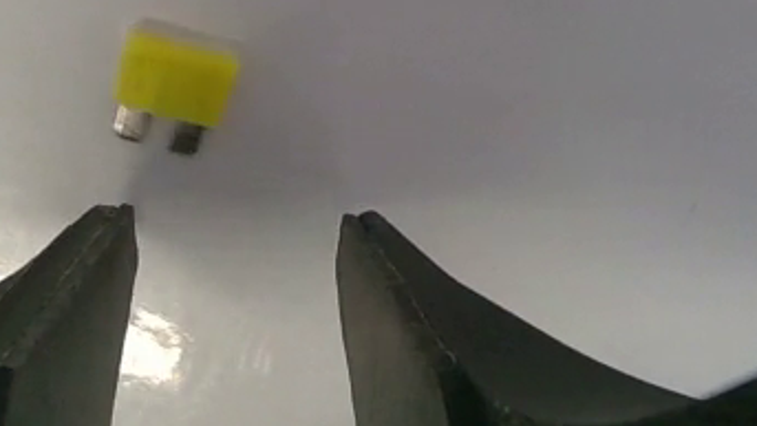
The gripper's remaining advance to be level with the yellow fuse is 2 cm.
